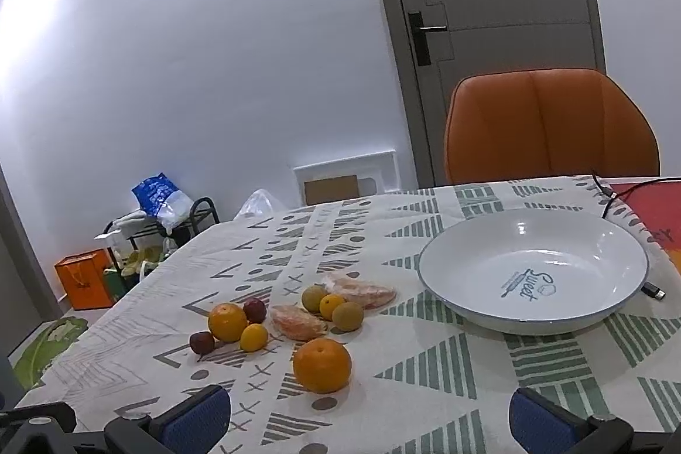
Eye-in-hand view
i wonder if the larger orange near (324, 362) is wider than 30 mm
Yes.
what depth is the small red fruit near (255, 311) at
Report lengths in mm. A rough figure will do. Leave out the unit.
431
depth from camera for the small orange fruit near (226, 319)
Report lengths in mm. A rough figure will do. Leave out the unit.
404
